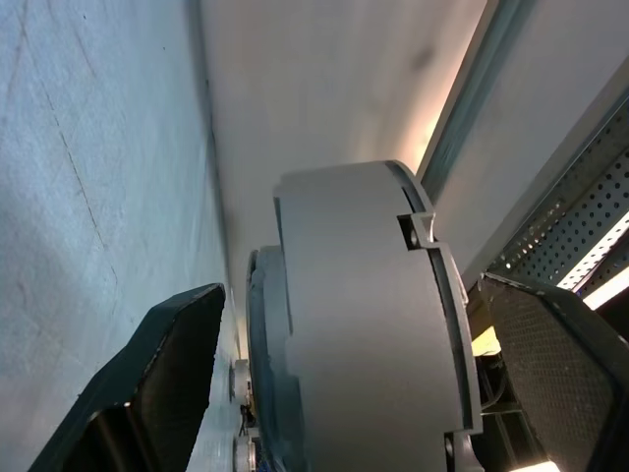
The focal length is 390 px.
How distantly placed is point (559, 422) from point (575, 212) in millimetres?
779

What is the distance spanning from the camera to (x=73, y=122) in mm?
163

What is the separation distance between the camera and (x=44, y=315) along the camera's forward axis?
0.135 meters

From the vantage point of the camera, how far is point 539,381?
0.257 ft

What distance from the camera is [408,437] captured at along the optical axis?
78 mm

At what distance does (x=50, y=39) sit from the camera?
14.6 cm

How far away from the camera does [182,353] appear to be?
0.076 m

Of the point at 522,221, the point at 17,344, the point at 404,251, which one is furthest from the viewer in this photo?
the point at 522,221

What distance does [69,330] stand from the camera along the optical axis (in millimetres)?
152

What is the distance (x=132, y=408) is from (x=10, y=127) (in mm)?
111

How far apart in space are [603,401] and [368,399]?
40 millimetres

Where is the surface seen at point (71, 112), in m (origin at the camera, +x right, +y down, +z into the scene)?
(-0.103, -0.053, 0.161)

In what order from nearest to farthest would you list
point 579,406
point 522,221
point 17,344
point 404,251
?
1. point 579,406
2. point 404,251
3. point 17,344
4. point 522,221

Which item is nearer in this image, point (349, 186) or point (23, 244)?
point (349, 186)

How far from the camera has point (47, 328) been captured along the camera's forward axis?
0.136 m

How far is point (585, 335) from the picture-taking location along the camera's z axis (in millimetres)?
67

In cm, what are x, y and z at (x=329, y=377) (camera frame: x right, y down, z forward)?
(0.3, 2.8, 7.9)

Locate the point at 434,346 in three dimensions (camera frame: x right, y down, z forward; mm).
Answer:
(25, 23, 83)

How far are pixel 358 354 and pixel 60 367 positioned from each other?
124 millimetres

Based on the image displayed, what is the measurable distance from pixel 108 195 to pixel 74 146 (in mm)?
44

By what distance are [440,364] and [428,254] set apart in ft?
0.079

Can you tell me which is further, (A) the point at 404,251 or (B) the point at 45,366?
(B) the point at 45,366

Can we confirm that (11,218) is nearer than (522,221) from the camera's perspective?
Yes
